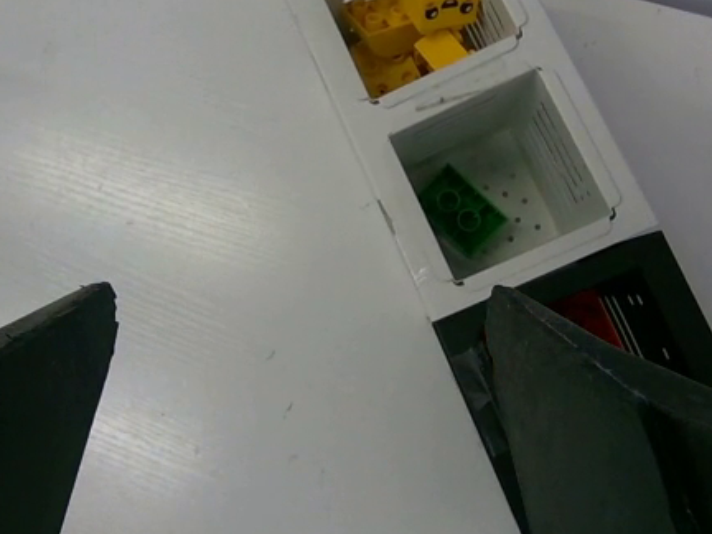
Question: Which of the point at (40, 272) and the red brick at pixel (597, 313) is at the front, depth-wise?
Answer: red brick at pixel (597, 313)

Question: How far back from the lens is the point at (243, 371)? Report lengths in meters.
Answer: 0.427

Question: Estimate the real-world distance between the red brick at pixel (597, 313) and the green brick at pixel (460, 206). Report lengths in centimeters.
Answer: 9.5

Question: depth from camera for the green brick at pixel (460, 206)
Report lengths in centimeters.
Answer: 38.4

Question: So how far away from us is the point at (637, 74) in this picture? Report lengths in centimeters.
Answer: 41.6

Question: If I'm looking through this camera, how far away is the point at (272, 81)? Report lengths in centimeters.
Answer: 43.5

